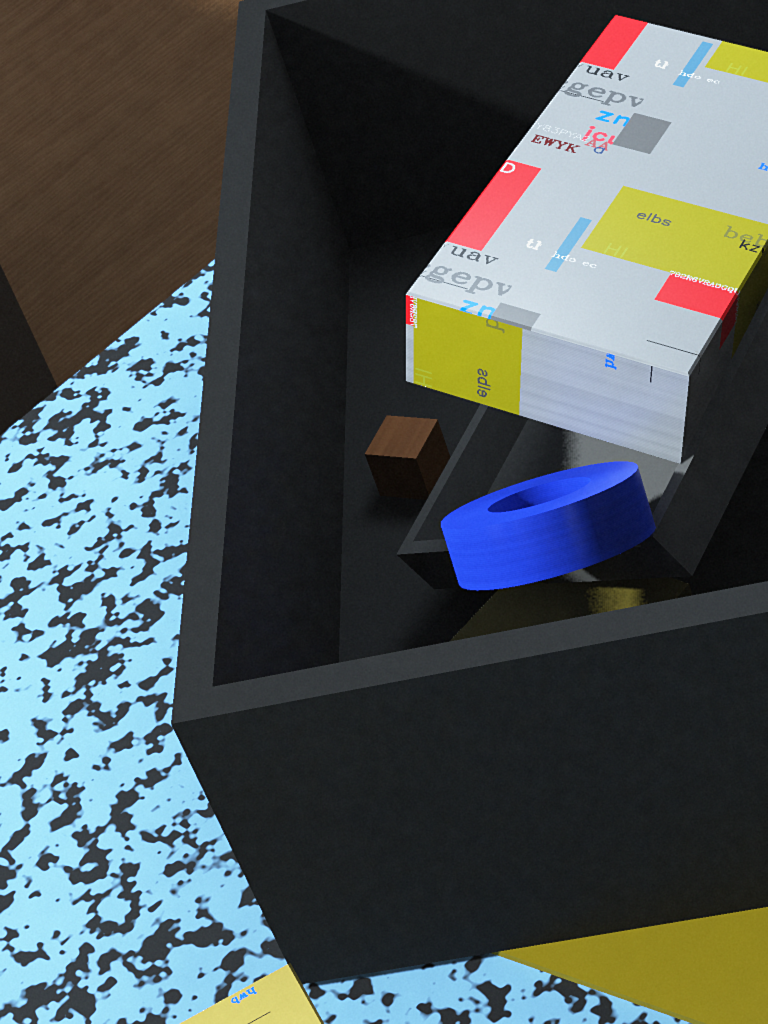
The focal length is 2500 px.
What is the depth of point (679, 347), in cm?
74.6
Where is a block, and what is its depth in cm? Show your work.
Pixel: (407, 457)
Edges: (404, 497), (411, 417)
Size in the image = sqrt((411 - 404)^2 + (497 - 417)^2) = 80 px
Physical size: about 2.9 cm
Depth = focal length * physical size / size in the image = 2500 * 2.9 / 80 = 90.6 cm
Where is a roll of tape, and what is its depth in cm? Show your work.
Pixel: (548, 526)
Edges: (450, 555), (646, 497)
Size in the image = sqrt((646 - 450)^2 + (555 - 497)^2) = 204 px
Physical size: about 6.0 cm
Depth = focal length * physical size / size in the image = 2500 * 6.0 / 204 = 73.5 cm
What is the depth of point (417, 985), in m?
0.752
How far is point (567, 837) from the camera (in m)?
0.715
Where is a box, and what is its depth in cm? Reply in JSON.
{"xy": [611, 247], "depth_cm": 78.1}
